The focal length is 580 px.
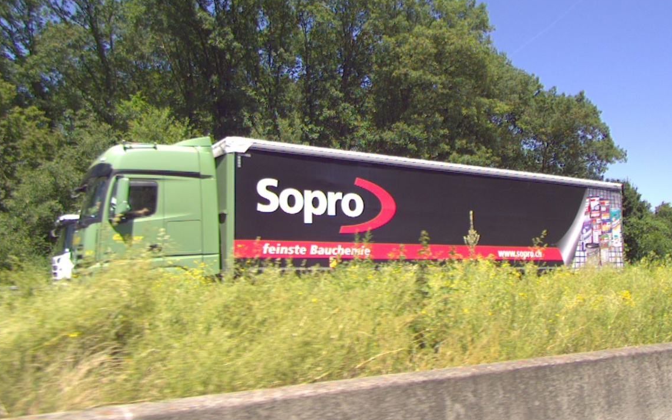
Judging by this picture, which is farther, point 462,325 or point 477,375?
point 462,325

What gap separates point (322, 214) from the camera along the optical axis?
1332cm

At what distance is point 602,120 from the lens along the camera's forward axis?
61982 millimetres

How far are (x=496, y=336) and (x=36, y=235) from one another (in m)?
26.2

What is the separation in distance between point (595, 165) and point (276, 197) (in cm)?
5808

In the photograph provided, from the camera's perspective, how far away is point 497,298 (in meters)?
4.29

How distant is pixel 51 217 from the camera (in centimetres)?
2672

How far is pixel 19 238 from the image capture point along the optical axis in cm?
2231

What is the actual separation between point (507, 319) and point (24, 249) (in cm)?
2303

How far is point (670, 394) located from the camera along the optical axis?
3.92 metres

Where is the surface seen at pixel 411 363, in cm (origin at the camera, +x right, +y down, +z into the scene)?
(48, 95, 366)

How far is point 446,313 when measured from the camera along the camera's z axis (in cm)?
382

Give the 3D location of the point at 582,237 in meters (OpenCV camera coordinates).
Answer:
(7.73, 0.84, 18.15)

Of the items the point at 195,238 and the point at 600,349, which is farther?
the point at 195,238

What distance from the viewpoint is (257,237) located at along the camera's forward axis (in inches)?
490

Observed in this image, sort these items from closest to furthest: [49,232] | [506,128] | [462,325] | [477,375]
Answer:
1. [477,375]
2. [462,325]
3. [49,232]
4. [506,128]

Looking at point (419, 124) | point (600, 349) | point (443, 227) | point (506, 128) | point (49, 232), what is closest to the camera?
point (600, 349)

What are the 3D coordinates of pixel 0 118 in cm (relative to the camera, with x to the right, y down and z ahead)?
(-2067, -539, 3587)

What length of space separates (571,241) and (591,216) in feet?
3.96

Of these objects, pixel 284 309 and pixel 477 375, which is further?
pixel 284 309

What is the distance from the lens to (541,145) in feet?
208

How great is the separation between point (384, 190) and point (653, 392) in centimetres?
1063

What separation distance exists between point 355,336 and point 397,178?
37.4 ft
